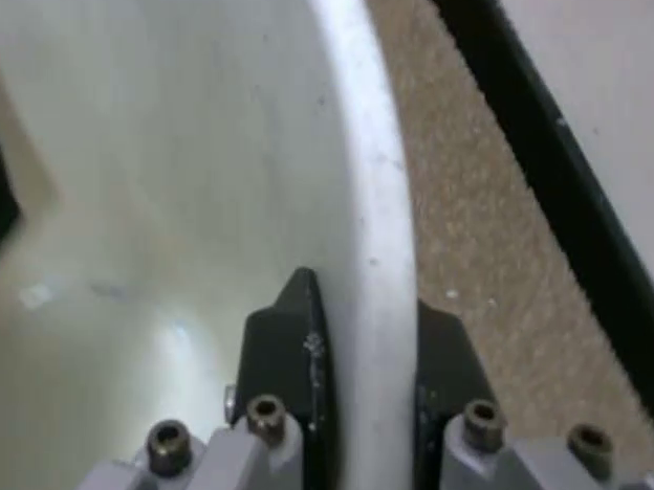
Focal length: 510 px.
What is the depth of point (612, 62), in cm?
35.4
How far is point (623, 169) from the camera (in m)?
0.371
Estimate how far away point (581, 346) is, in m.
0.425
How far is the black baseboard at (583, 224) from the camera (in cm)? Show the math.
Real span ≈ 4.8 cm
Endpoints: (558, 239), (611, 210)
Span in pixels = √((611 - 558)² + (239 - 210)²) = 60 px
Distance = focal length × real span / span in pixels = 510 × 4.8 / 60 = 40.8 cm
